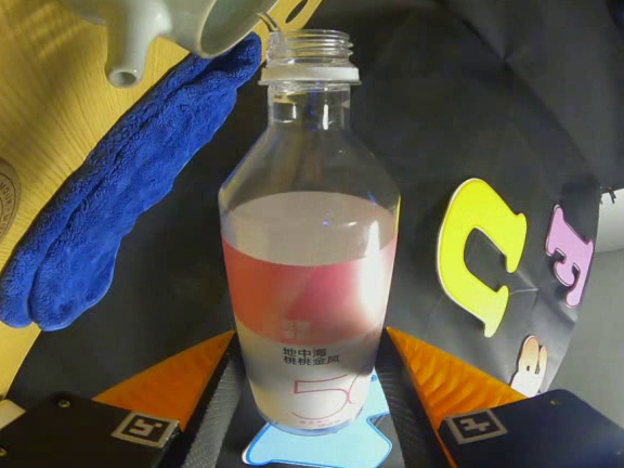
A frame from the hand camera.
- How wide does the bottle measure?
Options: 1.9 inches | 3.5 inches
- 1.9 inches
